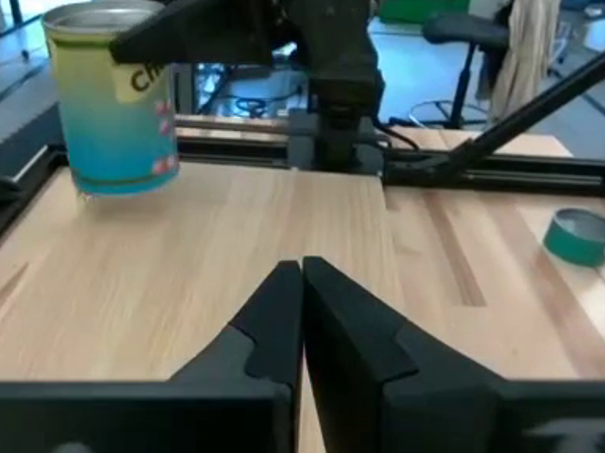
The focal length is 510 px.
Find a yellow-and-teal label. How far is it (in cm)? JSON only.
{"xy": [117, 98], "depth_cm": 25.6}
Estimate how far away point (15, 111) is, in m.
2.839
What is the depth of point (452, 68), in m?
3.367
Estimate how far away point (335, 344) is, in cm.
7.9
